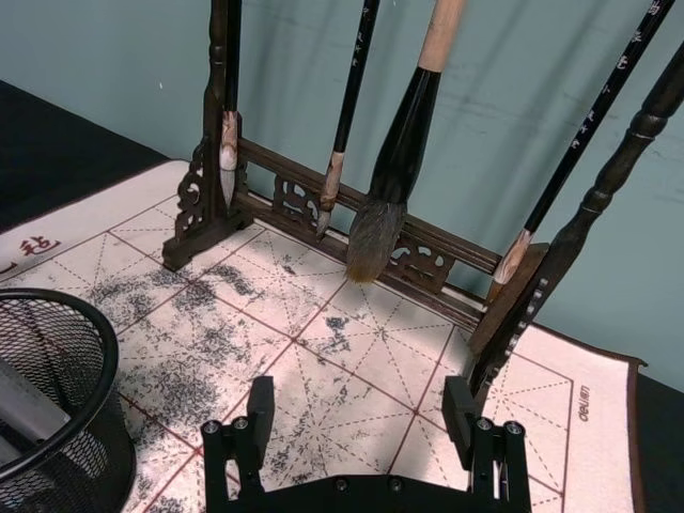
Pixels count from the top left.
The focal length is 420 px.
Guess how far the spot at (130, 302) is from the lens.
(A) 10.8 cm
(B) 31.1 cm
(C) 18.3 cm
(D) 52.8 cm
B
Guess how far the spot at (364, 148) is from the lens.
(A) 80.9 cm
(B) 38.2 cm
B
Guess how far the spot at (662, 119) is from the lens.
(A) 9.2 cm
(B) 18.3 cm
B
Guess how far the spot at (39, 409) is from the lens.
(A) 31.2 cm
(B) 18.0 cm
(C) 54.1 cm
B
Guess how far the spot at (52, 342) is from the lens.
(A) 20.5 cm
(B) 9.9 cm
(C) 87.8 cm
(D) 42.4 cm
A
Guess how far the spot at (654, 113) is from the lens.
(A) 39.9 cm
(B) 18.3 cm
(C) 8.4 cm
B
